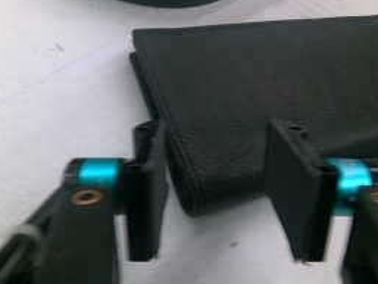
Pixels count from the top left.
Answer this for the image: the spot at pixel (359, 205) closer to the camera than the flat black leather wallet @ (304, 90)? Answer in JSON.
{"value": true}
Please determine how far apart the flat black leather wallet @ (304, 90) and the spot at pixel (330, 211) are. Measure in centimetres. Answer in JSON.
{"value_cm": 9.9}
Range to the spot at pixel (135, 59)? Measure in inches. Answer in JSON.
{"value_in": 6.3}
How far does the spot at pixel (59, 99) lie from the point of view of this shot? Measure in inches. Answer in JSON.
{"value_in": 5.8}
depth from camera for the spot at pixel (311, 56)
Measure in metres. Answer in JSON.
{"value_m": 0.177}
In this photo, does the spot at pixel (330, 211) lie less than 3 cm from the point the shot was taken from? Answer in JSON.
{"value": false}
